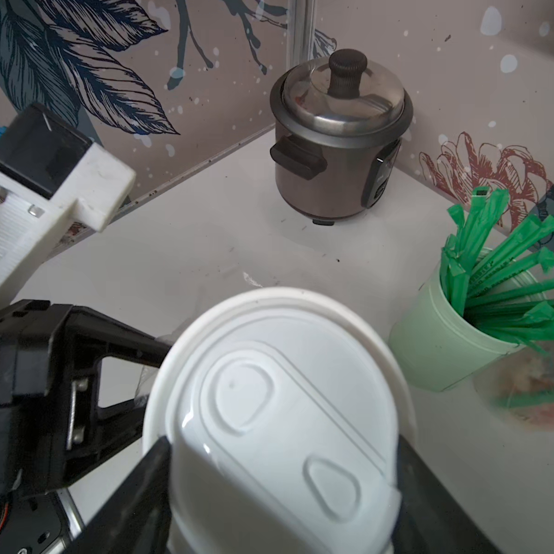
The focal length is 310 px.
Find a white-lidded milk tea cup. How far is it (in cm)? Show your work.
Position in the image: (272, 407)
Endpoints: (145, 421), (400, 421)
Apparent span = 400 - 145 = 255 px
Real span: about 7.8 cm
Depth = focal length * real span / apparent span = 310 * 7.8 / 255 = 9.5 cm
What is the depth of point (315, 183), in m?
0.47
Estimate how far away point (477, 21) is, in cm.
46.7
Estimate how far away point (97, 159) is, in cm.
13.4
